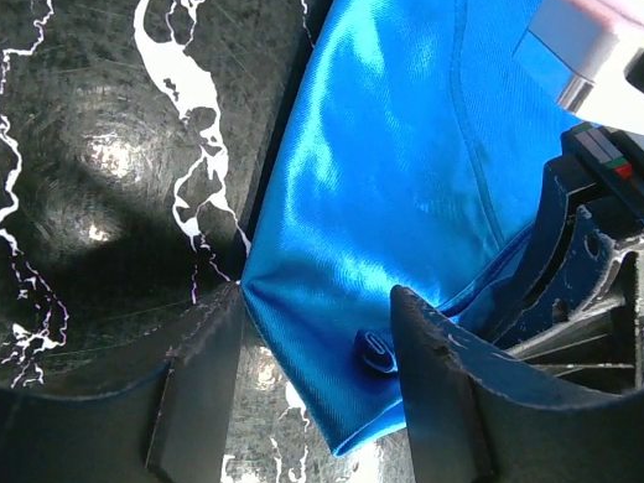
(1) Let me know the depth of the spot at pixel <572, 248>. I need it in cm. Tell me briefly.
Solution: The spot at pixel <572, 248> lies at roughly 16.4 cm from the camera.
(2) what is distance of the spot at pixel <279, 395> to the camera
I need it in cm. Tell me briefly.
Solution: Seen from the camera, the spot at pixel <279, 395> lies at a depth of 18.0 cm.
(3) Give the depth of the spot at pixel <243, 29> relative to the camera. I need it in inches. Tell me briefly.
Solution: The distance from the camera to the spot at pixel <243, 29> is 5.7 in.
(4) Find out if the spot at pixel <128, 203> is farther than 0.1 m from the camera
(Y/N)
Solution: Y
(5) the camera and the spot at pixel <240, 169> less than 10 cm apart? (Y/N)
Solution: N
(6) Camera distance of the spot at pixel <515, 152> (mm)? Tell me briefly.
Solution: The range from the camera to the spot at pixel <515, 152> is 226 mm.
